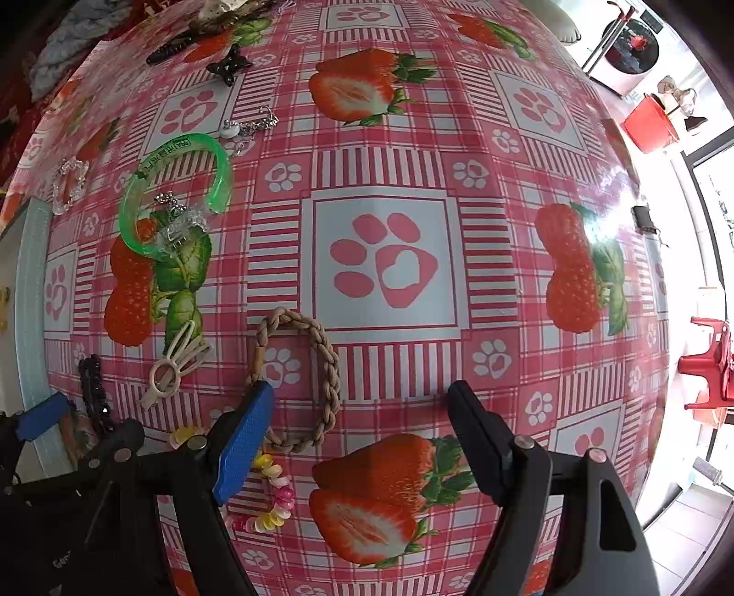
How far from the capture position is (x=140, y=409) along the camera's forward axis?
120 mm

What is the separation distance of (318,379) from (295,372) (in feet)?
0.036

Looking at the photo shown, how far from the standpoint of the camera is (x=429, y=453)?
4.64 inches

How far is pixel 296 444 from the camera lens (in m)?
0.118

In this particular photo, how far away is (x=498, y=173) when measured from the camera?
12.9cm

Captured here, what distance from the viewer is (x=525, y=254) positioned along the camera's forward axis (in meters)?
0.126

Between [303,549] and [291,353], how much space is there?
0.113 m

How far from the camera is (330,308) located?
0.406 feet

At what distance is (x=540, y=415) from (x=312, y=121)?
0.205 meters

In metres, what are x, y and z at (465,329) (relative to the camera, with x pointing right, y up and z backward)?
(0.048, -0.008, -0.123)

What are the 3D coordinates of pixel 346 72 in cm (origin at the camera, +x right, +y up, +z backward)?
(-0.9, 16.0, -13.7)

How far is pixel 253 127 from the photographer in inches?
5.21

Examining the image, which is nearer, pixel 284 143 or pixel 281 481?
pixel 281 481

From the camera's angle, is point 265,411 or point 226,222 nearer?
point 265,411

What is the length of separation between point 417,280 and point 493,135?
0.108 metres

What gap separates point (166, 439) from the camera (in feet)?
0.389

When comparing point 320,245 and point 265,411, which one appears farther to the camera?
point 320,245
